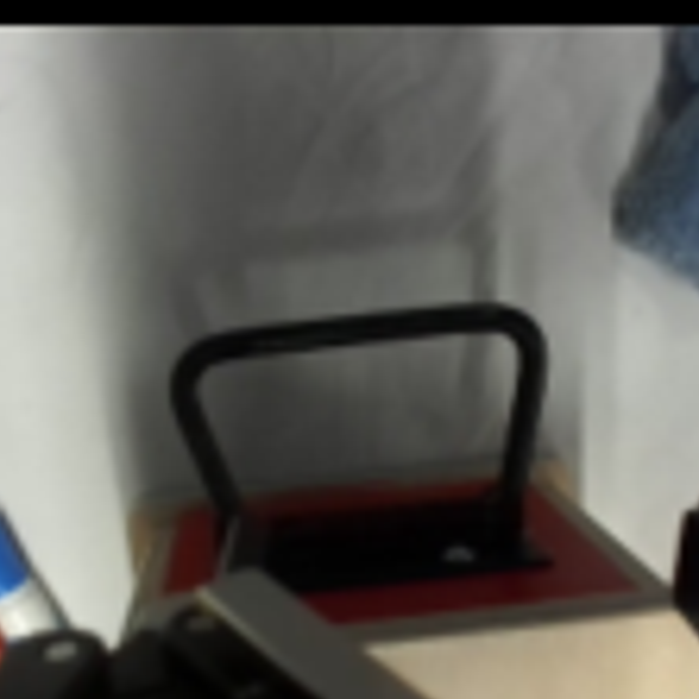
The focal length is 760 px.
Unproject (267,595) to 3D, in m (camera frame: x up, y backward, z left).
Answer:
(-0.034, -0.101, 0.011)

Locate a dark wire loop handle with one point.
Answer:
(362, 387)

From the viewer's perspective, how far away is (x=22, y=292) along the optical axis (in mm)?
242

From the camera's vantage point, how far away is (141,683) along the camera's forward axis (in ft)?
0.325

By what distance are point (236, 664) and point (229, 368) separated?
0.544ft

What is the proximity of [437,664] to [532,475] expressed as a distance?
118 millimetres

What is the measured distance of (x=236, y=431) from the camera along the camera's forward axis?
0.259 metres

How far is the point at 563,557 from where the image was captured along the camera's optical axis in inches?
7.50

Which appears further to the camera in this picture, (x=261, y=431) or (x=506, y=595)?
(x=261, y=431)

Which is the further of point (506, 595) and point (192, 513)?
point (192, 513)

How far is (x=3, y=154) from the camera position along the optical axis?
235 millimetres

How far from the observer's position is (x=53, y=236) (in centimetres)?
24.1

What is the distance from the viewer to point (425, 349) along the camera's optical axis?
0.865 ft

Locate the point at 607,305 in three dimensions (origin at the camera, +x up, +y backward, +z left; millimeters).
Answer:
(15, -270, -89)

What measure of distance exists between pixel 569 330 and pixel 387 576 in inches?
4.81

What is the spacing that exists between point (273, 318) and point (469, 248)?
2.71 inches

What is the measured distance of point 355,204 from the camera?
0.252 meters

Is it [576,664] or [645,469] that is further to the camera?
[645,469]
